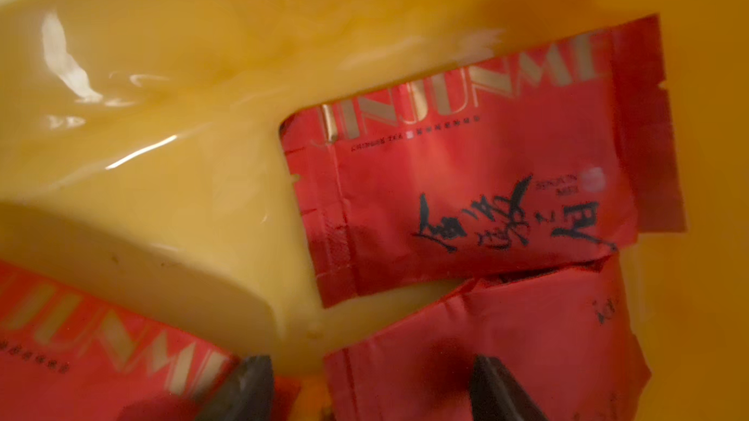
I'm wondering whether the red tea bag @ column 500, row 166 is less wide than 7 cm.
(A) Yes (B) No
(A) Yes
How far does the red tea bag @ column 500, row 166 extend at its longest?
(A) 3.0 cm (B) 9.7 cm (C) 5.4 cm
(B) 9.7 cm
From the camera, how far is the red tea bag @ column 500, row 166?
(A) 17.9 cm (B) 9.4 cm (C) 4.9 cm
(B) 9.4 cm
